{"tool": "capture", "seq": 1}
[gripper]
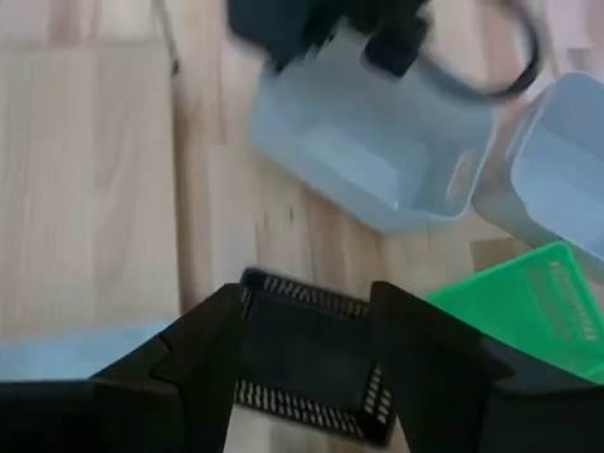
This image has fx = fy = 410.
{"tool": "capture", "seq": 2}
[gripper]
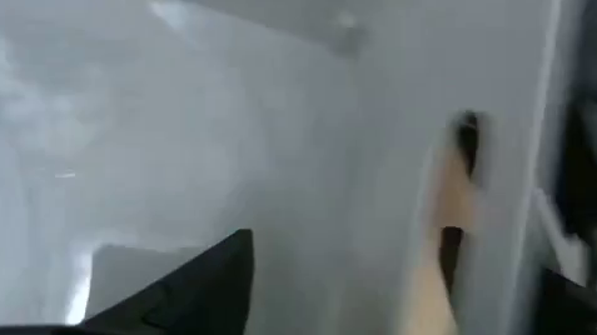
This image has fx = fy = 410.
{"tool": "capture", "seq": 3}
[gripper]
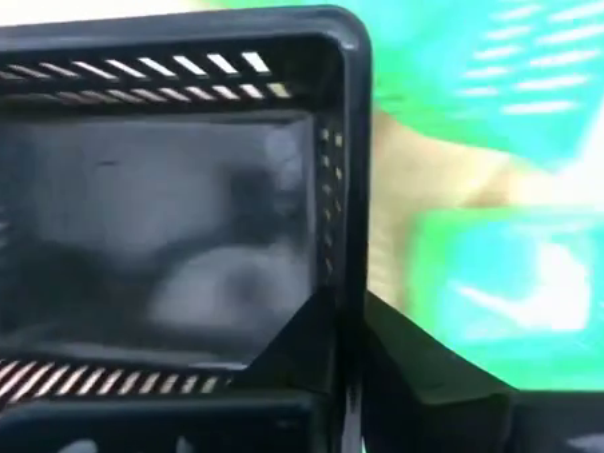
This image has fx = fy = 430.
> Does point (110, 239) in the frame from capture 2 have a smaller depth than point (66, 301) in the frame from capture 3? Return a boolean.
True
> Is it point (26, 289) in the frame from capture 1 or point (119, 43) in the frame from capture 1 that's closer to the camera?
Point (26, 289) in the frame from capture 1.
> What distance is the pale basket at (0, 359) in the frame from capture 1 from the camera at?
31.9 centimetres.
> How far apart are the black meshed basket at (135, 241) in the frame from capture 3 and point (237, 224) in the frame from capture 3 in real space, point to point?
4.1 centimetres.
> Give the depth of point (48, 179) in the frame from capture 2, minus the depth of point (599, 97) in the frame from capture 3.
-4.7 centimetres.
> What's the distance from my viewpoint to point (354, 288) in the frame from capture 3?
8.6 centimetres.
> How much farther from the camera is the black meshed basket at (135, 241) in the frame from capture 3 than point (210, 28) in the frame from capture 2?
3.7 centimetres.
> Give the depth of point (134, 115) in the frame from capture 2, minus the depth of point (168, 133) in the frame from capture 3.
-2.9 centimetres.
